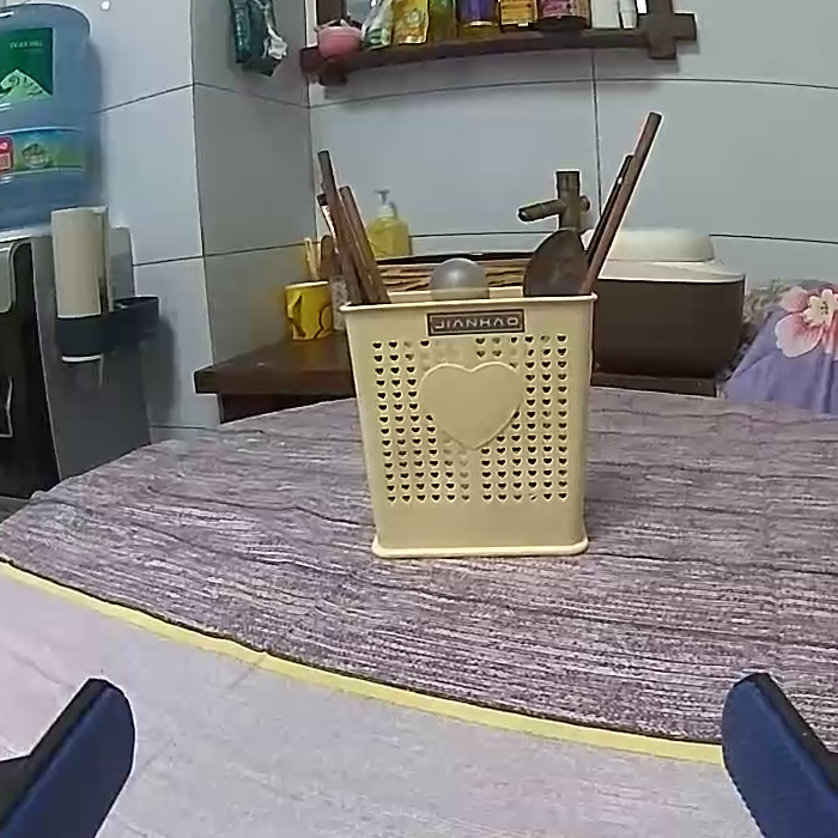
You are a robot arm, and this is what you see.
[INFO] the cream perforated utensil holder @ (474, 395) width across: 13 cm.
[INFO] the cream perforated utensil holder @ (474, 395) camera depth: 41 cm.
